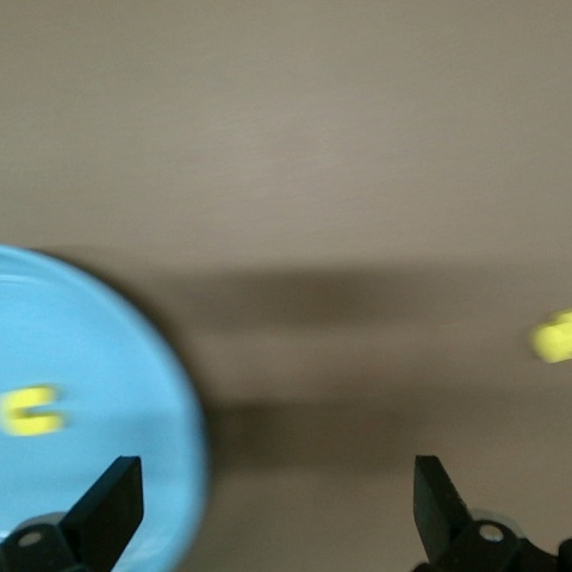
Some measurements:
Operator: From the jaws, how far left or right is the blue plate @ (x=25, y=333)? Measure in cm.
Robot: 13 centimetres left.
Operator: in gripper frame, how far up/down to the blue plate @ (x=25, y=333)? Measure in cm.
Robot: 4 centimetres up.
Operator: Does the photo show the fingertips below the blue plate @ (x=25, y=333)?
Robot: Yes.
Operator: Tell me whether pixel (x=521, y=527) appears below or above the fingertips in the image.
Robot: Below.
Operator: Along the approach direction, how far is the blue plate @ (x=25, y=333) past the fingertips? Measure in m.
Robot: 0.06 metres.
